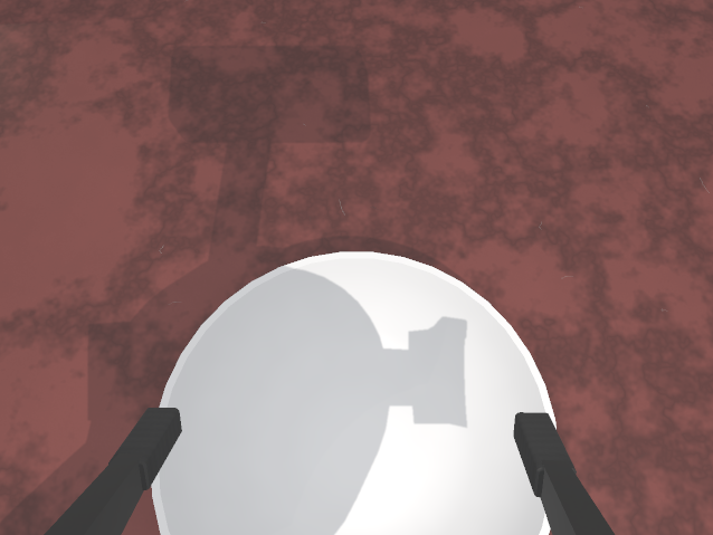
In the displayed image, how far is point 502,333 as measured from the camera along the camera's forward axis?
230 millimetres

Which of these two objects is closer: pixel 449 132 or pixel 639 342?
pixel 639 342

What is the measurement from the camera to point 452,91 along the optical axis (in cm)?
31.7

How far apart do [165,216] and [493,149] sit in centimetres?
17.6

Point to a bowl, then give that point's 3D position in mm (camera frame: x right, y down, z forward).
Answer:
(352, 428), at (-2, 71, 247)

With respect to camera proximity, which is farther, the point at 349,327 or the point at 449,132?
the point at 449,132

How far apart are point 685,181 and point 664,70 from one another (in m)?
0.073

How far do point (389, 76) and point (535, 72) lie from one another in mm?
84

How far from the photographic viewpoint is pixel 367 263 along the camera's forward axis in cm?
24.2

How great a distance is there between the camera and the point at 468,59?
1.067 feet

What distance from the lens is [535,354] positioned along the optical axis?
26.2 centimetres

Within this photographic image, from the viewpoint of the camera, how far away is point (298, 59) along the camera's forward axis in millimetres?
326

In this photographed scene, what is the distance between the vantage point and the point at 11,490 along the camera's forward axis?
242 millimetres

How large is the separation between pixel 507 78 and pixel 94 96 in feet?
0.763

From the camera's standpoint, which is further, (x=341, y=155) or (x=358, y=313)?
(x=341, y=155)

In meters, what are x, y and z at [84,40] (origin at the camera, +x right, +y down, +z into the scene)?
(-0.158, -0.132, 0.331)

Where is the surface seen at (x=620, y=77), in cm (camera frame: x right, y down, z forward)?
(15.1, -10.9, 32.0)

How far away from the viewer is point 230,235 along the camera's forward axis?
0.936 ft
